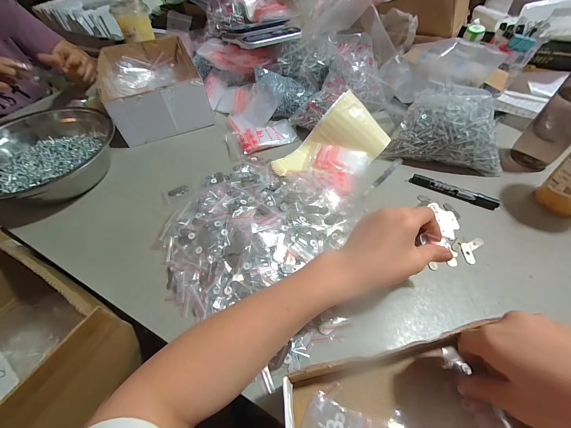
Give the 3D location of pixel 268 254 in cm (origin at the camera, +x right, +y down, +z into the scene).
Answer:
(-2.3, 5.5, 34.9)

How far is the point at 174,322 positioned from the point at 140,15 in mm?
744

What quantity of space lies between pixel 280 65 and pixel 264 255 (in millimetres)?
462

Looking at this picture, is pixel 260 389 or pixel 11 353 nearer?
pixel 260 389

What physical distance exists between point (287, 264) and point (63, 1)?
1.332 m

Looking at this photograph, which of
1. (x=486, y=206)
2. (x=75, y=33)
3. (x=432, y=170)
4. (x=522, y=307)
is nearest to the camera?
(x=522, y=307)

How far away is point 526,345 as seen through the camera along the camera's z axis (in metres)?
0.181

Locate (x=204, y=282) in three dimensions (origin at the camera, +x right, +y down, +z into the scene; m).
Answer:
(-0.106, 0.090, 0.340)

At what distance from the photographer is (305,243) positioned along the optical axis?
0.351 metres

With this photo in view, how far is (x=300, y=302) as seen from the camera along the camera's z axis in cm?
25.5

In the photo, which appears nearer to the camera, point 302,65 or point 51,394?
point 51,394

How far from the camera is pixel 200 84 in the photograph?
51.4 cm

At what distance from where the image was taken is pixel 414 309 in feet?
1.086

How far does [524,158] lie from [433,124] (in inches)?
7.70

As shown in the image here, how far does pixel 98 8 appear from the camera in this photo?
93.3 cm

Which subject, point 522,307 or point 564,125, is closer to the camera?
point 522,307

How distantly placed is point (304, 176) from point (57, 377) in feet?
1.328

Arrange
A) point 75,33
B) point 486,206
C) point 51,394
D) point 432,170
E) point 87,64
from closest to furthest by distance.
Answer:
point 51,394 < point 486,206 < point 432,170 < point 87,64 < point 75,33

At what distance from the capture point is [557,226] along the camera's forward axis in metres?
0.403

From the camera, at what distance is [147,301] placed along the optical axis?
339 millimetres

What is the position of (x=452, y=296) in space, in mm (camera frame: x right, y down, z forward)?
(218, 109, 338)

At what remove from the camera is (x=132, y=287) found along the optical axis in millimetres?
348

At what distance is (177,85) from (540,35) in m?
0.754
